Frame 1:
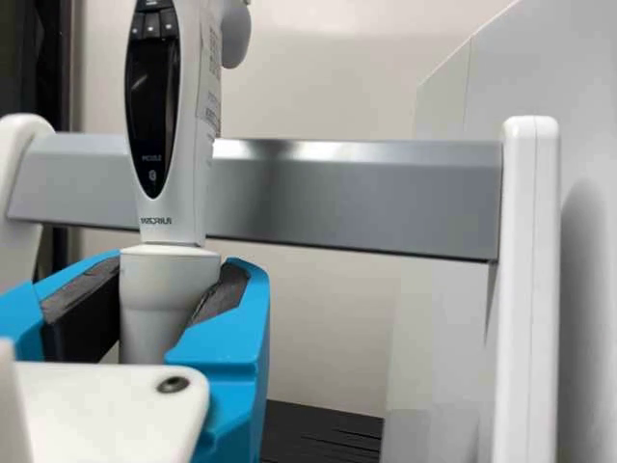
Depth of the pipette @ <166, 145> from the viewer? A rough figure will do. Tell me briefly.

Its depth is about 11 centimetres.

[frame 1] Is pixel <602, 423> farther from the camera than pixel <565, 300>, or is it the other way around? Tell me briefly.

The more distant is pixel <565, 300>.

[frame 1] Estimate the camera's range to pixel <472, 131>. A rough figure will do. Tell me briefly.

That's 30 centimetres.

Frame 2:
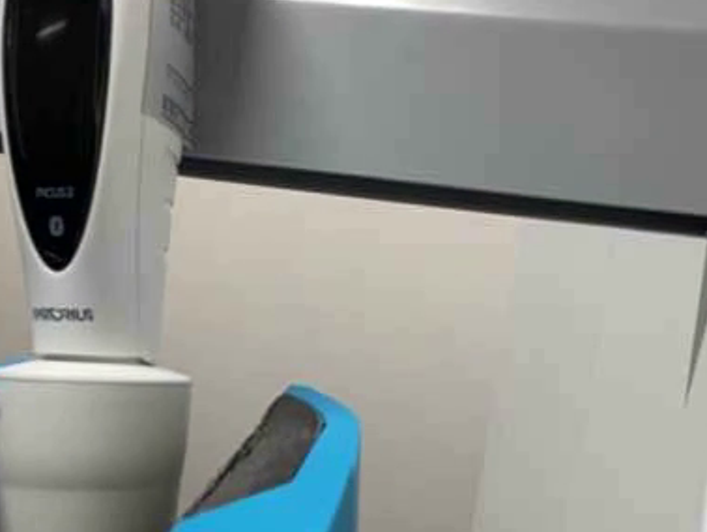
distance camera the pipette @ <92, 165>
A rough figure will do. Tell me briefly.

Its depth is about 16 centimetres.

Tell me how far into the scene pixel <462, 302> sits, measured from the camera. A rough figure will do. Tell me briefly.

Close to 90 centimetres.

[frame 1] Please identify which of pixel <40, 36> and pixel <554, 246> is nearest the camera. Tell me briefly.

Pixel <554, 246> is closer.

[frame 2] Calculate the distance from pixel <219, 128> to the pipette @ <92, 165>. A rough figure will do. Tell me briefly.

About 4 centimetres.

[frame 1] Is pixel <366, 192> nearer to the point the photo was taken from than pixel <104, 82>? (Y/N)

Y

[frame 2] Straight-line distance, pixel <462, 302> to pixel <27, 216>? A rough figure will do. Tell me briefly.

Roughly 76 centimetres.

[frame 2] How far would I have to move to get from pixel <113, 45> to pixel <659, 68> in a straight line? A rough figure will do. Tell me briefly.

The distance is about 11 centimetres.

